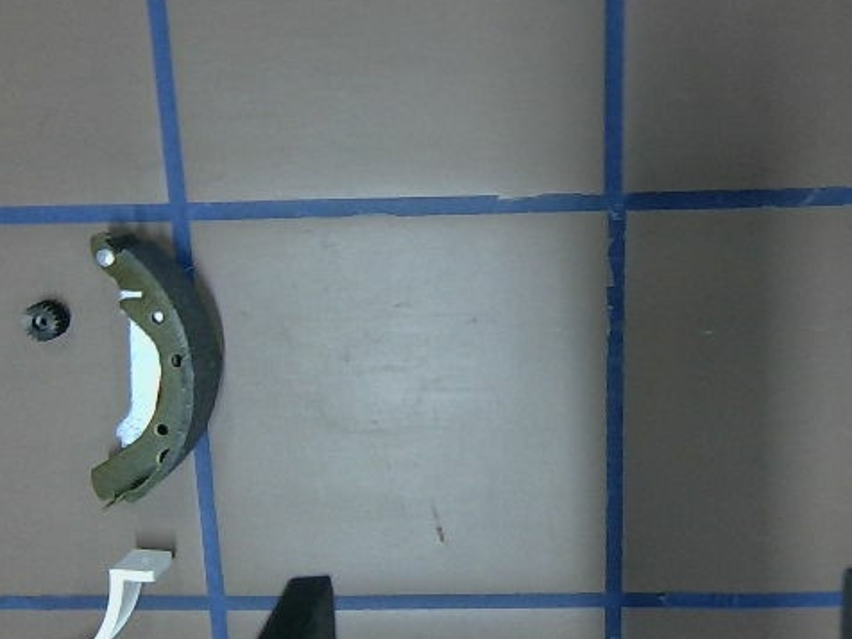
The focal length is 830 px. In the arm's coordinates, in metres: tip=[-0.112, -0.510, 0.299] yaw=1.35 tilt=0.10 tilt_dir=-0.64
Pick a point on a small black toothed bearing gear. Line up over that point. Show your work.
Small black toothed bearing gear: at (45, 319)
Going straight down, the gripper lands at: (563, 286)
Offset right in the picture ≈ -0.289 m
Offset up in the picture ≈ -0.016 m
Picture right, in the arm's axes = (cos(yaw), sin(yaw)) = (cos(1.35), sin(1.35)) = (0.219, 0.976)
Picture up, in the arm's axes = (-sin(yaw), cos(yaw)) = (-0.976, 0.219)
Move = offset right × picture right + offset up × picture up = -0.289 × (0.219, 0.976) + (-0.016) × (-0.976, 0.219) = (-0.048, -0.286) m
Target = tip + move = (-0.112, -0.510) + (-0.048, -0.286) = (-0.160, -0.796) m
Length of the move = √((-0.048)² + (-0.286)²) = 0.290 m
Lined up before the move (within 0.02 m)? 0.290 ≥ 0.02, so no
